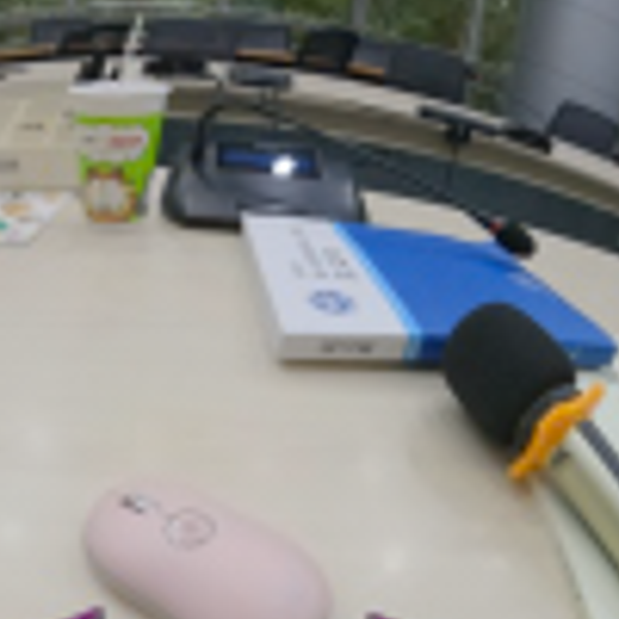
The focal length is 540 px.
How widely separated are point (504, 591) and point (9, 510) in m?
0.239

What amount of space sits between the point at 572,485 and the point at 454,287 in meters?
0.208

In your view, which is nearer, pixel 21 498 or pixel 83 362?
pixel 21 498

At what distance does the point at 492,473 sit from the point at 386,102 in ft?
5.406

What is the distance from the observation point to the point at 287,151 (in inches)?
22.84

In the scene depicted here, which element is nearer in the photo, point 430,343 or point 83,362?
point 83,362

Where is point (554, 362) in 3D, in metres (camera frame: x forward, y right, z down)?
(0.276, 0.135, 0.023)

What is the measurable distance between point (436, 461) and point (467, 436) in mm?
37

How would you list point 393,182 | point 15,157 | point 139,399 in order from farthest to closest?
point 393,182 → point 15,157 → point 139,399

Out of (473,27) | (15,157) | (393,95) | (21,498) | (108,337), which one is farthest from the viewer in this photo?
(473,27)

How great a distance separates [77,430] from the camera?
0.259 m

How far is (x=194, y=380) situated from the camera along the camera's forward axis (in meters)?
0.312

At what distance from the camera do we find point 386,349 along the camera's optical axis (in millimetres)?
347

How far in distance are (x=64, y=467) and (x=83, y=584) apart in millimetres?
68

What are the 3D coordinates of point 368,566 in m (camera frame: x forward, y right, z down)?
(0.223, 0.029, 0.113)

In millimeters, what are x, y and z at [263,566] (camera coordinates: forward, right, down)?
(179, -15, 92)

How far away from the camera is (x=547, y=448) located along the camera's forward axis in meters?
0.261

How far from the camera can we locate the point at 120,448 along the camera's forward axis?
0.255 m

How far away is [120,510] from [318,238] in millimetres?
324

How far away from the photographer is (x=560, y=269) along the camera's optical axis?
0.652 meters

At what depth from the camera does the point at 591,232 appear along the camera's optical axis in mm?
2809

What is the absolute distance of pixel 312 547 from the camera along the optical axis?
226 millimetres
